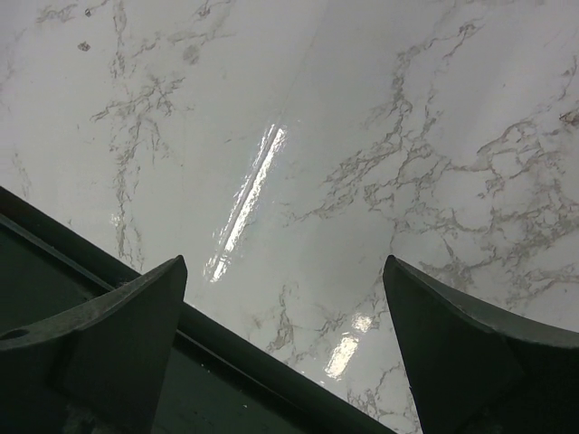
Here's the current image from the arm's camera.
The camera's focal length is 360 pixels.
Estimate how far the spot at (130,36) lies from the spot at (462,316) in the physical scene.
28.8 cm

Is the spot at (462,316) or is the spot at (193,94) the farther one from the camera?
the spot at (193,94)

Which one is less deep in the scene, the spot at (419,187) or the spot at (130,36)?
the spot at (419,187)

How far from the camera would you say the spot at (103,144) is?
27.7 cm

So how far is the spot at (193,94) from the spot at (107,57)?
7.9 cm

what's the real distance the spot at (31,114) to the spot at (419,187)
31.2 cm

